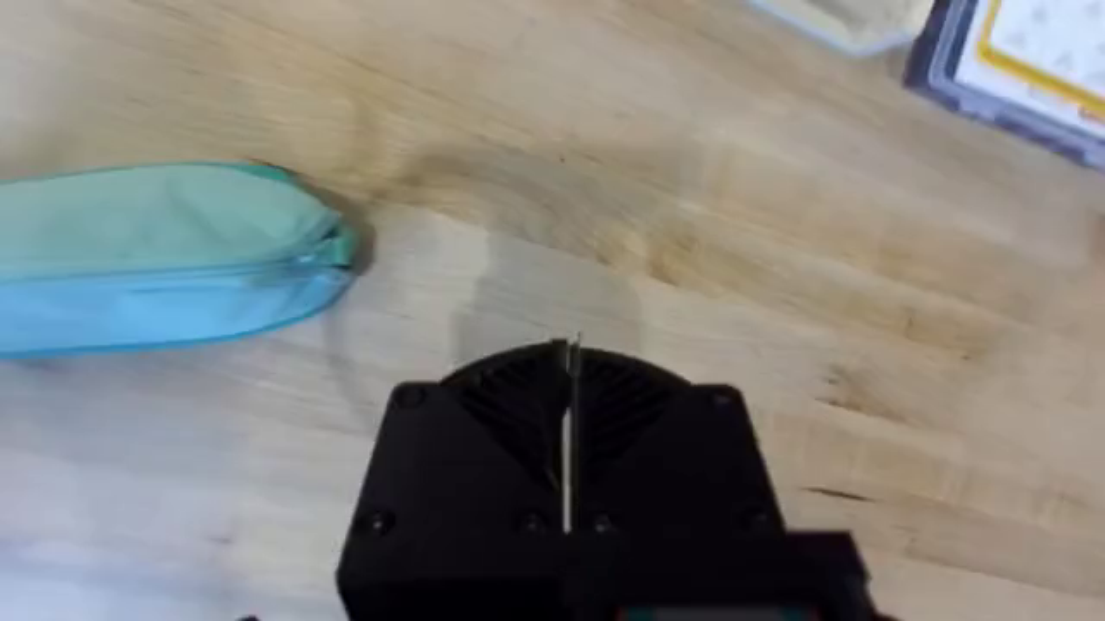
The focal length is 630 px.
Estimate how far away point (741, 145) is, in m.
0.38
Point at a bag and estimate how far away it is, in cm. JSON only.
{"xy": [164, 259], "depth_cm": 24.7}
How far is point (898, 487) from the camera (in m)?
0.44
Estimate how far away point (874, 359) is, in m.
0.42
